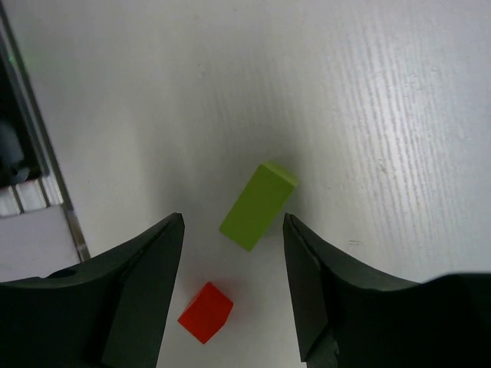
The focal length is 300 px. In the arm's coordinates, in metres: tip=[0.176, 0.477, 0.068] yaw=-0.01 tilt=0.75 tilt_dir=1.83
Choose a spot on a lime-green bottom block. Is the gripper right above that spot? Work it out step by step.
Lime-green bottom block: pixel (271, 184)
Going straight down, the gripper lands at: (248, 207)
Offset right in the picture ≈ 0.014 m
Offset up in the picture ≈ 0.014 m
Picture right, in the arm's axes = (cos(yaw), sin(yaw)) = (cos(-0.01), sin(-0.01)) = (1.000, -0.010)
Picture up, in the arm's axes = (-sin(yaw), cos(yaw)) = (0.010, 1.000)
Move = offset right × picture right + offset up × picture up = 0.014 × (1.000, -0.010) + 0.014 × (0.010, 1.000) = (0.014, 0.014) m
Goal = tip + move = (0.176, 0.477) + (0.014, 0.014) = (0.190, 0.491) m
Length of the move = √(0.014² + 0.014²) = 0.01980 m
Lined up (within 0.02 m)? 0.01980 < 0.02, so yes
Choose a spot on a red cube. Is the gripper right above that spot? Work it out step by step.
Red cube: pixel (203, 317)
Going straight down, the gripper lands at: (248, 207)
Offset right in the picture ≈ -0.030 m
Offset up in the picture ≈ -0.079 m
Picture right, in the arm's axes = (cos(yaw), sin(yaw)) = (cos(-0.01), sin(-0.01)) = (1.000, -0.010)
Picture up, in the arm's axes = (-sin(yaw), cos(yaw)) = (0.010, 1.000)
Move = offset right × picture right + offset up × picture up = -0.030 × (1.000, -0.010) + (-0.079) × (0.010, 1.000) = (-0.031, -0.079) m
Goal = tip + move = (0.176, 0.477) + (-0.031, -0.079) = (0.145, 0.398) m
Length of the move = √((-0.031)² + (-0.079)²) = 0.085 m
Lined up (within 0.02 m)? 0.085 ≥ 0.02, so no
